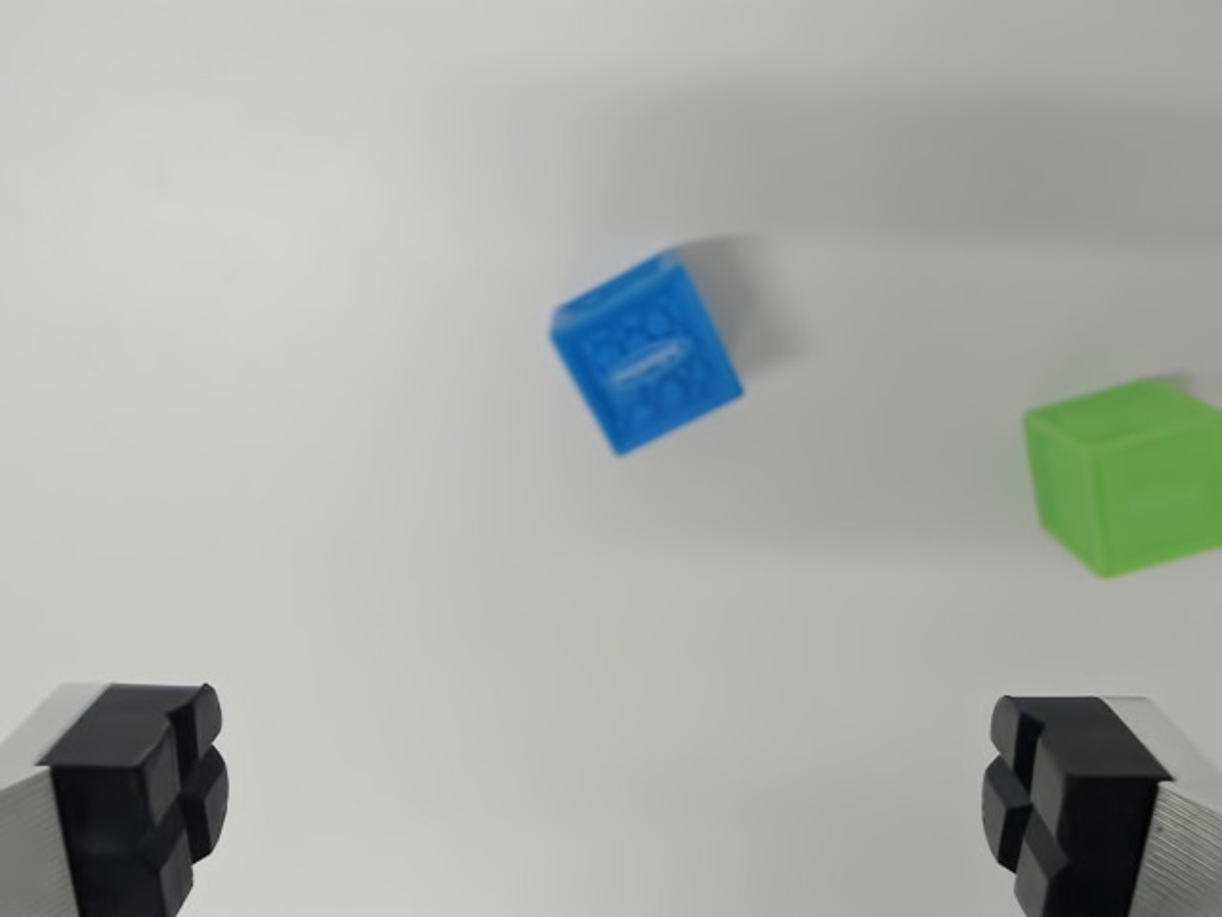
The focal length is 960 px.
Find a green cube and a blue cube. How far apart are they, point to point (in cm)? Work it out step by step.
Green cube: at (1127, 478), depth ~ 36.9 cm
Blue cube: at (648, 354), depth ~ 34.9 cm
Offset across the image ~ 18.8 cm
Depth offset = 36.9 - 34.9 = 2.0 cm
Straight-line distance = sqrt(offset across the image**2 + depth offset**2) = sqrt(18.8**2 + 2.0**2) = 18.9 cm
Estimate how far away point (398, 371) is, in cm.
40.0
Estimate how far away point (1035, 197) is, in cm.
38.3
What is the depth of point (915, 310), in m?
0.396
